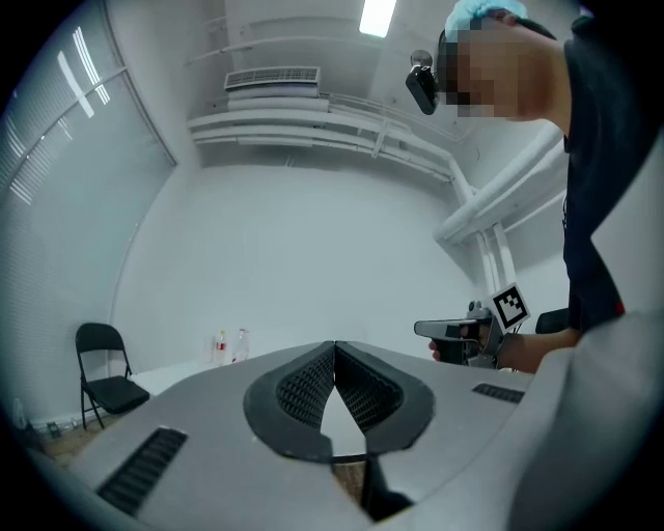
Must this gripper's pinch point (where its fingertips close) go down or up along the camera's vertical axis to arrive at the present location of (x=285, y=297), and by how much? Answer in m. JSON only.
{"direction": "down", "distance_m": 0.180}

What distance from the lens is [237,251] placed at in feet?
3.824

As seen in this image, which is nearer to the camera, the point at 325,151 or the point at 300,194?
the point at 300,194

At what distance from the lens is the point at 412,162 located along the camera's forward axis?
1.454m

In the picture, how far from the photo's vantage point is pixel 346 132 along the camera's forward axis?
1.340 metres

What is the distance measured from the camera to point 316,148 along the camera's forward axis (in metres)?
1.758

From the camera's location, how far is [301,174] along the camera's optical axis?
154.6cm

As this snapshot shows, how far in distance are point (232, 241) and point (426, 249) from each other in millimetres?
1806

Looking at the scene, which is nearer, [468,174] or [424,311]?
[424,311]

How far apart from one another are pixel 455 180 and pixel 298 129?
183.2cm

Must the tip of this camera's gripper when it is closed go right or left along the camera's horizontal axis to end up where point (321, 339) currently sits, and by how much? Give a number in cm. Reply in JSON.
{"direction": "left", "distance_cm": 8.8}

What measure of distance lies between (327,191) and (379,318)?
128.5 centimetres

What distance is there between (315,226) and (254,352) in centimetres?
109.4

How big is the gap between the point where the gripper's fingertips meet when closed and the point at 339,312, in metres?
1.043

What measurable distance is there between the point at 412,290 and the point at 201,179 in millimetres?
2549

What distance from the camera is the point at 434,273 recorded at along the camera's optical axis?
4.416 feet

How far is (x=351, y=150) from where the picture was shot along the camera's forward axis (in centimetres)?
183.2

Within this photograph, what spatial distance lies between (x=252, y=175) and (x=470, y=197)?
7.376ft

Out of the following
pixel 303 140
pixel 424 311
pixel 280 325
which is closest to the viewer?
pixel 280 325

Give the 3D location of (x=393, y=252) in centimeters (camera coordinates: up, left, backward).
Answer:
(11.3, -55.0, -135.1)

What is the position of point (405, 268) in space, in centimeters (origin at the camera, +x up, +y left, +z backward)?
(-2.7, -64.3, -131.4)

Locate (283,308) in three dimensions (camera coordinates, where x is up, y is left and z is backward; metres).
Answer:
(-0.311, 0.348, -1.067)

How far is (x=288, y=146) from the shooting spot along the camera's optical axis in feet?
5.642

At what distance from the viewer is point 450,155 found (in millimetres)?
1308

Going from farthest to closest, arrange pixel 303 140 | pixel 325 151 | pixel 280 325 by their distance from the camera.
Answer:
1. pixel 325 151
2. pixel 303 140
3. pixel 280 325

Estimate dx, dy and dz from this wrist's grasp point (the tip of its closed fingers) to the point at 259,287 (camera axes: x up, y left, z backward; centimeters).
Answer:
(-11.5, 54.7, -98.4)
